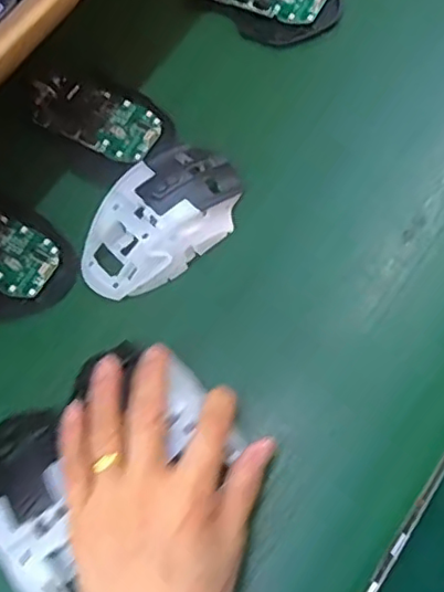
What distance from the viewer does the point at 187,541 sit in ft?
0.99

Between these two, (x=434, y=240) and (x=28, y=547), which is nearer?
(x=28, y=547)

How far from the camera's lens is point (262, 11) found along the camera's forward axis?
0.47 m

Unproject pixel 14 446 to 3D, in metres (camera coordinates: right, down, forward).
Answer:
(-0.117, 0.085, 0.367)

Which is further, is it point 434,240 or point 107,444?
point 434,240

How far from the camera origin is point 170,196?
395 mm

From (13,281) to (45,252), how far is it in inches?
1.07

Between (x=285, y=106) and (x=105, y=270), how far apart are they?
0.584 ft

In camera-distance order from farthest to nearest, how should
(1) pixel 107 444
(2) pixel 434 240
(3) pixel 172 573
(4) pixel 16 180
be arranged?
1. (4) pixel 16 180
2. (2) pixel 434 240
3. (1) pixel 107 444
4. (3) pixel 172 573

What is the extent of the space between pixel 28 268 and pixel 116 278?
2.37 inches

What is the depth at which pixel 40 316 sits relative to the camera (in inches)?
16.17

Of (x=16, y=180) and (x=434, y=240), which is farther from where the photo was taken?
(x=16, y=180)

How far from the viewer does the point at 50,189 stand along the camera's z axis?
44.0 centimetres

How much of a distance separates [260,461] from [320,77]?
0.28 metres

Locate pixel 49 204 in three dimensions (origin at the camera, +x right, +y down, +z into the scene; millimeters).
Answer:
(-116, -61, 436)

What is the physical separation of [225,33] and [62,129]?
0.14 m

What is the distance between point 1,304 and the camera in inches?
16.33

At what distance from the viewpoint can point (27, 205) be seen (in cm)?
43.6

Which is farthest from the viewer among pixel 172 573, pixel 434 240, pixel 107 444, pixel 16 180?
pixel 16 180

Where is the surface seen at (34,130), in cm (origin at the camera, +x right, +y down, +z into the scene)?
(-13.2, -11.6, 45.6)

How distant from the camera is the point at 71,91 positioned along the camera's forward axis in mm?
463

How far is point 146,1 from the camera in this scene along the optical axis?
0.48 m

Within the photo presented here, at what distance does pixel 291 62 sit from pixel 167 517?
326 millimetres
